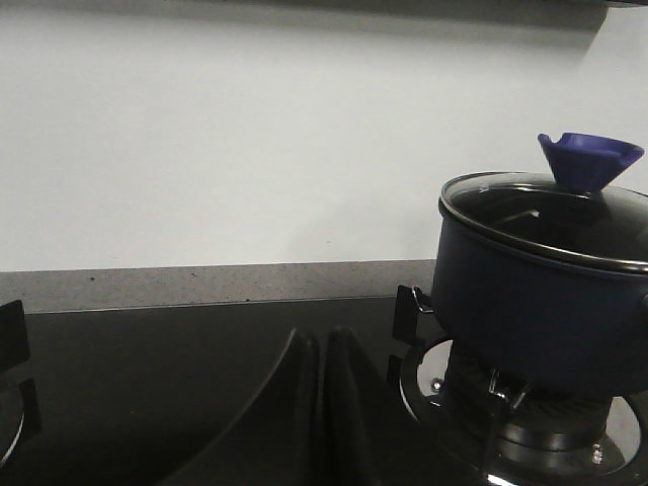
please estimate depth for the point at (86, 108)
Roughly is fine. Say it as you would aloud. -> four hundred eighty-one millimetres
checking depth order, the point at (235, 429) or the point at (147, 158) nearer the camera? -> the point at (235, 429)
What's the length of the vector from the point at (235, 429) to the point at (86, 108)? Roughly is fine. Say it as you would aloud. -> four hundred eighty-three millimetres
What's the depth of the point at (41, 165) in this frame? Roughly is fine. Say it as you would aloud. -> four hundred ninety-two millimetres
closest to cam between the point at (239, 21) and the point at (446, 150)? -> the point at (239, 21)
